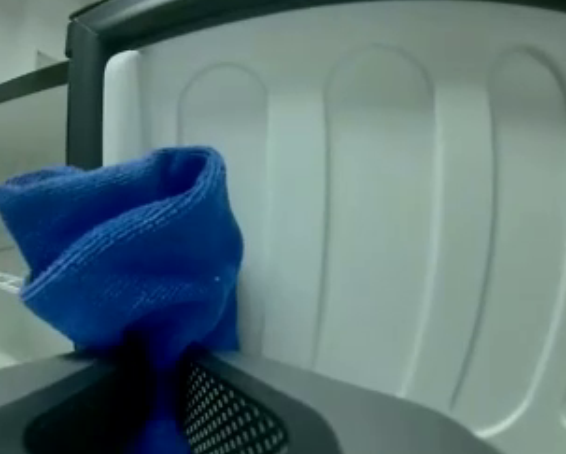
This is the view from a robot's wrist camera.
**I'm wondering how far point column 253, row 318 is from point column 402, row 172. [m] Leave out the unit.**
0.079

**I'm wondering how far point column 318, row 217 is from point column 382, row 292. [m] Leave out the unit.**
0.037

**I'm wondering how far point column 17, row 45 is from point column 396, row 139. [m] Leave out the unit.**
2.479

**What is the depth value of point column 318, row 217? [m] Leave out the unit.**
0.110

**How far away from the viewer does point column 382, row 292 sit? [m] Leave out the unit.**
0.111

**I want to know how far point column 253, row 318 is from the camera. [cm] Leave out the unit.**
11.8

